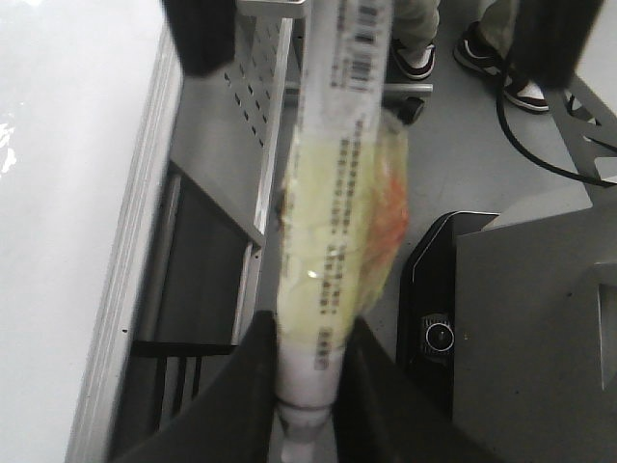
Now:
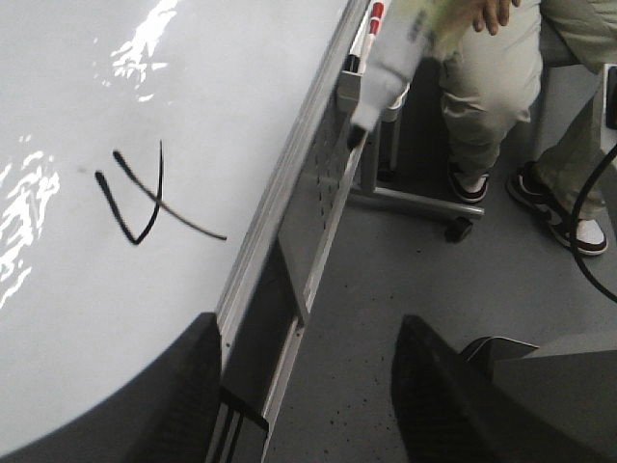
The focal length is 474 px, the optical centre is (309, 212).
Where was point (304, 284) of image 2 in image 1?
[253, 207]
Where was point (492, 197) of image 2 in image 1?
[440, 69]
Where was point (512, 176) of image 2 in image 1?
[458, 42]
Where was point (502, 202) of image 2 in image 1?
[451, 72]
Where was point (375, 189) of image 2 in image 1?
hidden
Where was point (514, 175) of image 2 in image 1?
[459, 40]
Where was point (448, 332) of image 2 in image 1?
[413, 215]
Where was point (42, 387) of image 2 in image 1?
out of view
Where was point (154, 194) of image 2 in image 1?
out of view
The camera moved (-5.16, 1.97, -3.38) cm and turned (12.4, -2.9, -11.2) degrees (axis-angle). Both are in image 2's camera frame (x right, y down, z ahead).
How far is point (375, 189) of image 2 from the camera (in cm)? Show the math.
In image 1: hidden, so can't triangulate
Estimated depth ≈ 122.4 cm
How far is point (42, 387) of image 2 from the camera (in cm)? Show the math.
In image 1: out of view, so can't triangulate
Estimated depth ≈ 21.5 cm
